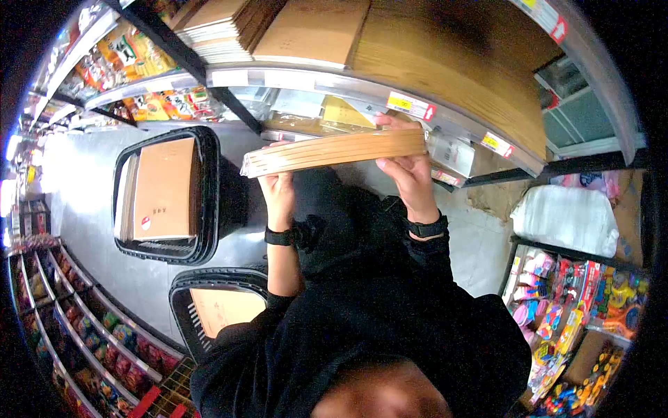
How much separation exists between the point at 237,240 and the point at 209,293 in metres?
0.431

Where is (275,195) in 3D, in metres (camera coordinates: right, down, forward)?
(-0.077, -0.038, 0.306)

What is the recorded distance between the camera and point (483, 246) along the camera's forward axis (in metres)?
1.001

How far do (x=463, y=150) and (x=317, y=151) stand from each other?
820mm

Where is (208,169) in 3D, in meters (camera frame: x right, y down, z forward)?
(-0.310, -0.134, 0.484)

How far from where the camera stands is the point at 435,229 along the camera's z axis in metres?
0.299

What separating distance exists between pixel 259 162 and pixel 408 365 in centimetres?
54.5

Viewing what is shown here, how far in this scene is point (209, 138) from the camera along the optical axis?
0.484 m

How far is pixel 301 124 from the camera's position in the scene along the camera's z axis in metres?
0.769

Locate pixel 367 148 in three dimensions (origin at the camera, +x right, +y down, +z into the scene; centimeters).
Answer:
(3.9, -7.3, 20.5)

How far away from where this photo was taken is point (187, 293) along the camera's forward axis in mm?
559

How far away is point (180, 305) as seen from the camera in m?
0.552

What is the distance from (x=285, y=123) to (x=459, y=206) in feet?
2.905

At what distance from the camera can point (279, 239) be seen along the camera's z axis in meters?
0.341

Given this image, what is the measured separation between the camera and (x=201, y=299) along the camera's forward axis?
551mm

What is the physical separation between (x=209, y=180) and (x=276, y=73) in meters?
0.312

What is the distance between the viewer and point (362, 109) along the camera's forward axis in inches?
25.66
